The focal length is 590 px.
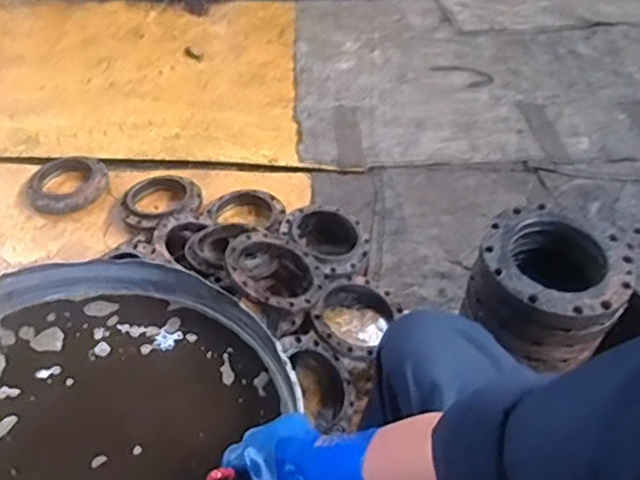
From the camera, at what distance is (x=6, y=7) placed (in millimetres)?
2120

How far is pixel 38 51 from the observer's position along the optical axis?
196.2cm

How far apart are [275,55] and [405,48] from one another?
414 mm

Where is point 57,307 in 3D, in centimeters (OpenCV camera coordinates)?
(-37.4, 9.5, 84.1)

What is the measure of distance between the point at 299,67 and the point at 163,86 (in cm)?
42.2

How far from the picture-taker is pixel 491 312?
0.79 m

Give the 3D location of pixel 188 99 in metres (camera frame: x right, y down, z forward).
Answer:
(-0.391, -0.418, 1.751)

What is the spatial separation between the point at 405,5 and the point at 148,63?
90.9cm

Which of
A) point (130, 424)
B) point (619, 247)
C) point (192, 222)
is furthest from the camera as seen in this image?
point (192, 222)

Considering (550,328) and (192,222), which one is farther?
(192,222)

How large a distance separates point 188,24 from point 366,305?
1.33m

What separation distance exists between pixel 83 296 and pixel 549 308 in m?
0.63

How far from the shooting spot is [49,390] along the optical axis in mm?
744

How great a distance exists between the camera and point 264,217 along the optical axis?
4.594 feet

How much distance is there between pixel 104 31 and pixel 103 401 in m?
1.66

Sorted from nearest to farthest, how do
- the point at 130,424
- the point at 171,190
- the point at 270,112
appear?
the point at 130,424
the point at 171,190
the point at 270,112

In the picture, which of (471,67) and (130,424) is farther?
(471,67)

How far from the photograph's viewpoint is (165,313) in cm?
84.0

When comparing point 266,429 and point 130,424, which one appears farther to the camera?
point 130,424

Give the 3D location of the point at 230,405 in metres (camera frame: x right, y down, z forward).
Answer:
(-0.110, 0.203, 0.723)

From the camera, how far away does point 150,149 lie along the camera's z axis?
1554mm

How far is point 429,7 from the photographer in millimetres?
2014

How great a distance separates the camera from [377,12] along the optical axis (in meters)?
2.02
